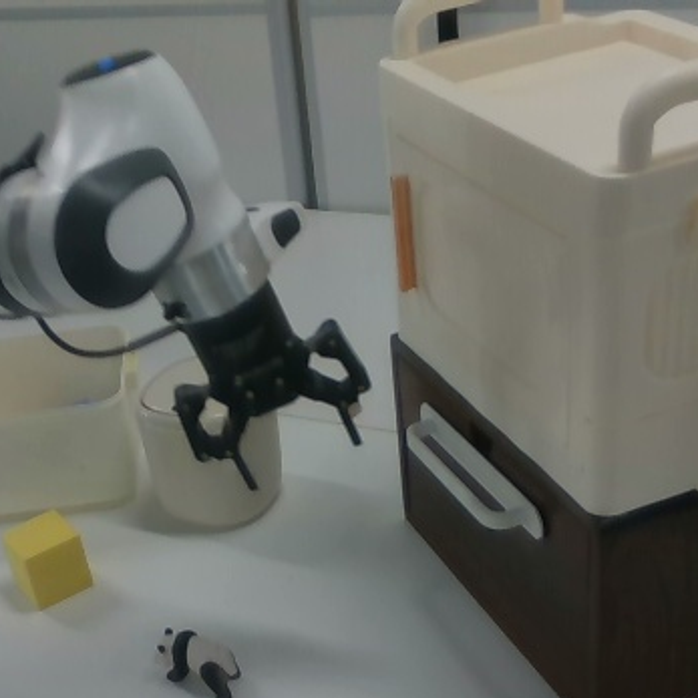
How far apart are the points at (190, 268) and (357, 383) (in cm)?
17.3
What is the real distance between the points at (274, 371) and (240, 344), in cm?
5.3
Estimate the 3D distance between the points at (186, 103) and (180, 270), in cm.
11.1
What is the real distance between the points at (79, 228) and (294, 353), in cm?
23.2
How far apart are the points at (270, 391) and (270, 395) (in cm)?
0.4
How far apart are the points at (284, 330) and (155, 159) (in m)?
0.178
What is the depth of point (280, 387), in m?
0.932
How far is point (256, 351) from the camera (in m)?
0.894
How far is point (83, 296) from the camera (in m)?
0.770
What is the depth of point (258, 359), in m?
0.898
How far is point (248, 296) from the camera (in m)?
0.903
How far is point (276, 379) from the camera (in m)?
0.928
